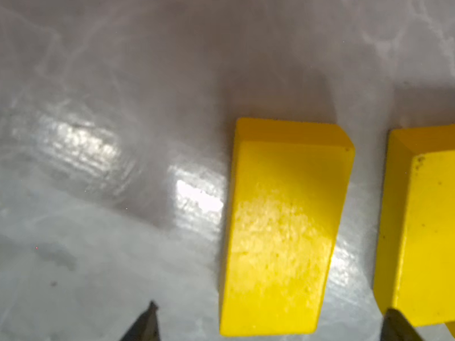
**Question:** how far away is the yellow block located at (291,159) from the camera in this shot
(Unit: centimetres) Round it. Digits only.
**Answer:** 9

**Question:** I'm about to grab the yellow block located at (291,159). How wide is it, in centimetres? Round it. Digits only.
**Answer:** 3

**Question:** I need the length of the yellow block located at (291,159). (Unit: centimetres) Round it. Digits only.
**Answer:** 6

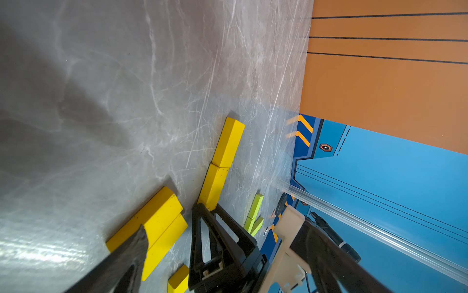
**Question:** how far away is the yellow block located at (231,133) from the camera in this shot
(Unit: centimetres) Round it. Digits only.
**Answer:** 21

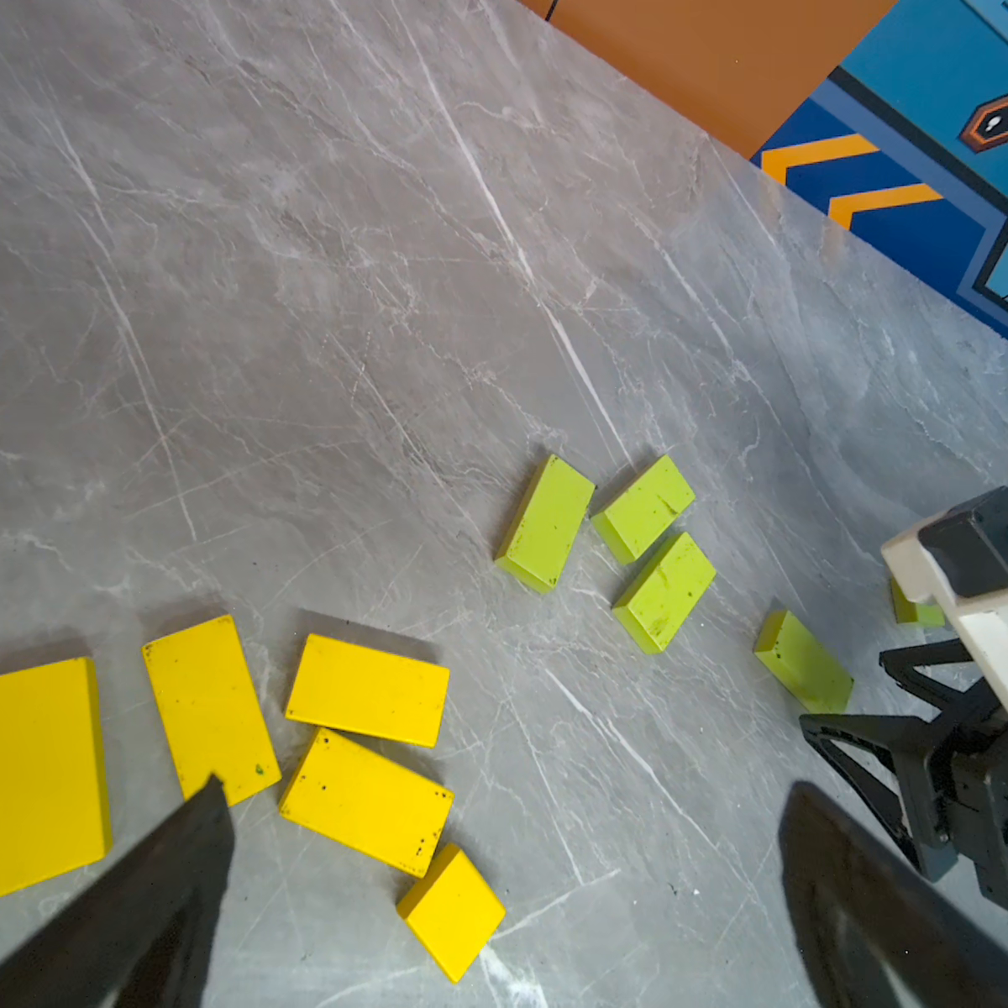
**Question:** how far away is the green brick located at (655,498) from the camera in this shot
(Unit: centimetres) Round it. Digits only.
**Answer:** 31

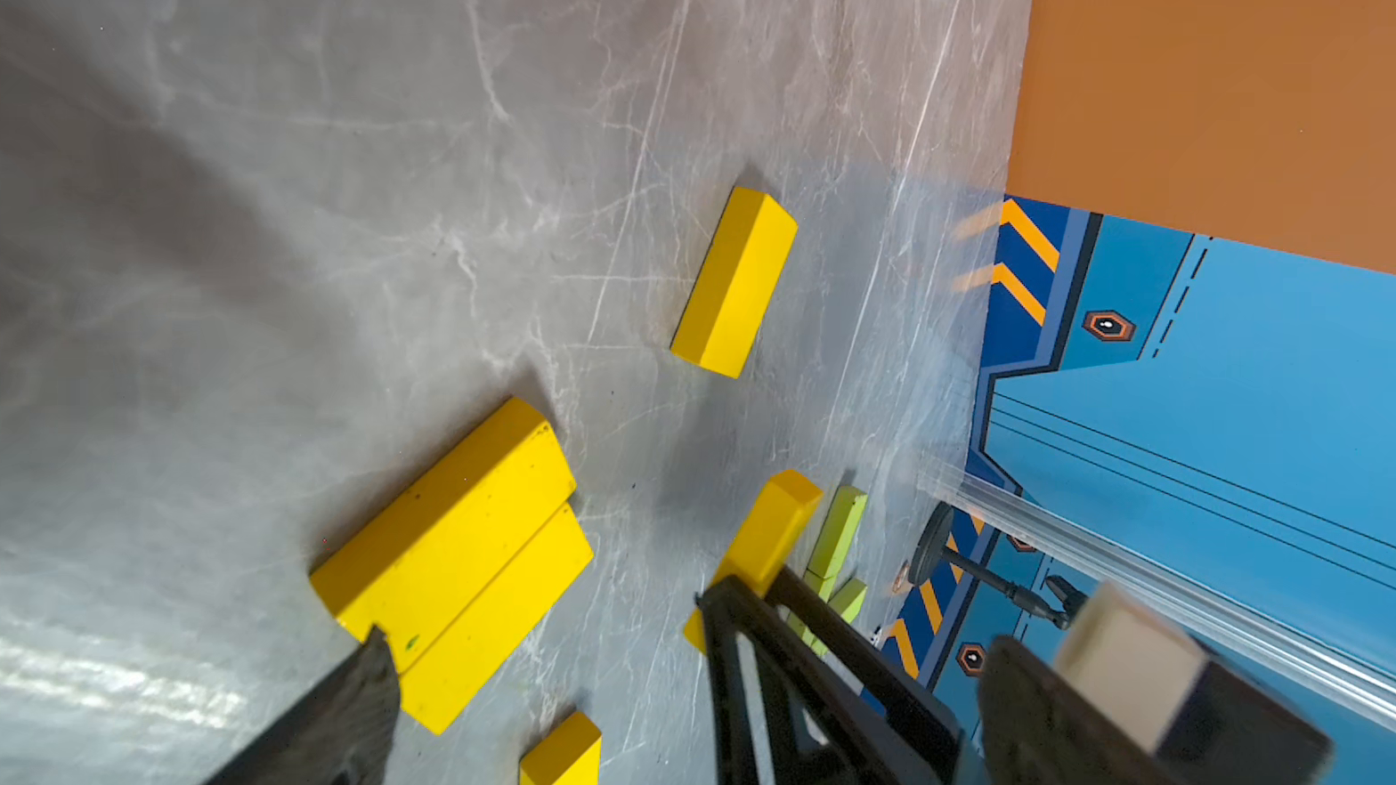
**Question:** how far away is the yellow block located at (757,228) from the camera in this shot
(Unit: centimetres) Round it. Digits only.
**Answer:** 20

